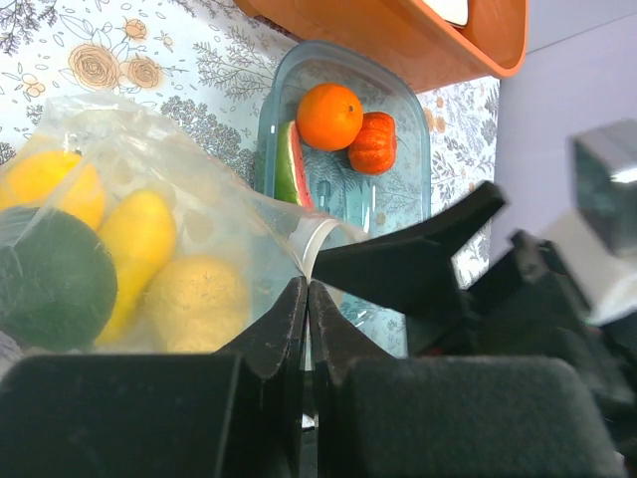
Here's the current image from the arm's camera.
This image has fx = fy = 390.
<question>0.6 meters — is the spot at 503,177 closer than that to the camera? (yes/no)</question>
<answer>no</answer>
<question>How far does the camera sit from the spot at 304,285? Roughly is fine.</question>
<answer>14 centimeters</answer>
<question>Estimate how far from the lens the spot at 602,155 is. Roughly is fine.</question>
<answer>14 centimeters</answer>
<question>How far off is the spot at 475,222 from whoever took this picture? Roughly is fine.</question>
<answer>21 centimeters</answer>
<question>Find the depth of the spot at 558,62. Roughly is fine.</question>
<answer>78 centimeters</answer>
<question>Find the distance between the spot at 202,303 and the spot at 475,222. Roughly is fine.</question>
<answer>18 centimeters</answer>
